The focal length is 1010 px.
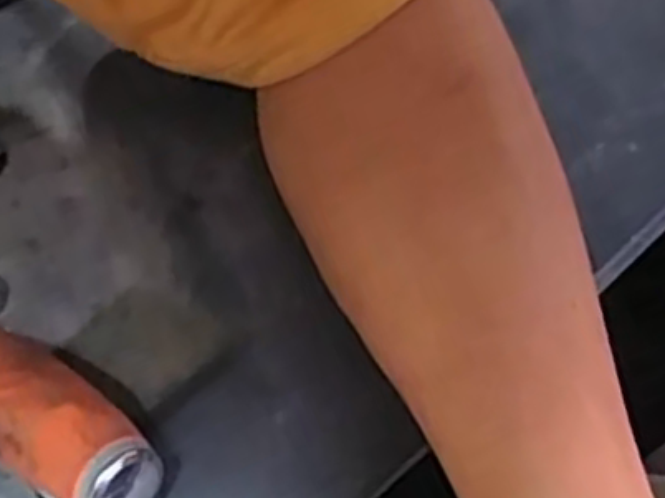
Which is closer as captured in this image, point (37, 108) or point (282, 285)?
point (282, 285)

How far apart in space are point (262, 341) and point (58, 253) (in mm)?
95

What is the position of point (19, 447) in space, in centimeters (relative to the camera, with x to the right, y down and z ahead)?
(-8.5, 5.4, 27.6)

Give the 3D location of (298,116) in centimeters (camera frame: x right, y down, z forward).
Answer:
(-1.0, -3.9, 30.3)

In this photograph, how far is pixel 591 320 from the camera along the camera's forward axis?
0.27 m

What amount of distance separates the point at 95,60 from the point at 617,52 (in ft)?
0.62

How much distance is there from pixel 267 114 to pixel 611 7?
0.446 feet

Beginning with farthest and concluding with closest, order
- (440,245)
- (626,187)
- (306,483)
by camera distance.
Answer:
(626,187) → (306,483) → (440,245)

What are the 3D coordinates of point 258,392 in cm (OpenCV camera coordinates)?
(-2.2, 4.4, 30.3)

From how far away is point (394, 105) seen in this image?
0.28m

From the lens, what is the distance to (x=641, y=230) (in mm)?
325

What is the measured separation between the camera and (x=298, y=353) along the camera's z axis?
1.005 ft

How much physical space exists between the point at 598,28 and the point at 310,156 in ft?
0.44

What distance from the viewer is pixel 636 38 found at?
359 millimetres

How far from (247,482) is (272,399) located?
26mm

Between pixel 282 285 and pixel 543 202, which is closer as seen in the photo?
pixel 543 202

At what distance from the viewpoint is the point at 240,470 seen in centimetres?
29.3

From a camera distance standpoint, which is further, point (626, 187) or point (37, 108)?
point (37, 108)

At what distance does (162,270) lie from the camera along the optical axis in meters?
0.34

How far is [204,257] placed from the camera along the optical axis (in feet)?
1.09

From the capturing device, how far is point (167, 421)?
302mm

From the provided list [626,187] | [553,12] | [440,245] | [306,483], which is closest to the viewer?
[440,245]

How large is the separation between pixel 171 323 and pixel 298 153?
0.261 ft
